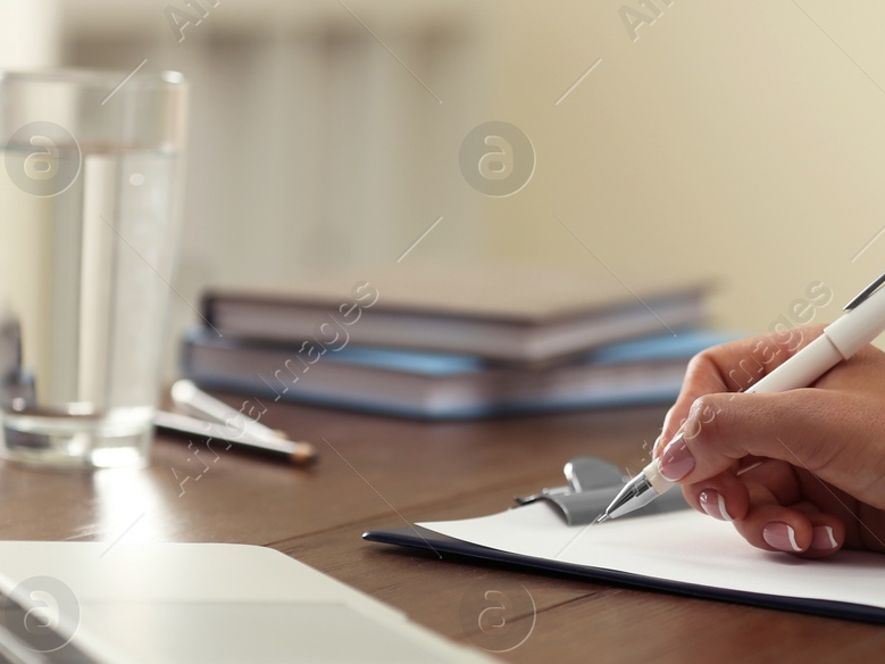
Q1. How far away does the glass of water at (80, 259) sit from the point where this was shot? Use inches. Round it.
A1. 34

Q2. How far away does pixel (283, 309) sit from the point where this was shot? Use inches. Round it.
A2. 41

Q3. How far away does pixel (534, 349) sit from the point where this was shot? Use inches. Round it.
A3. 40

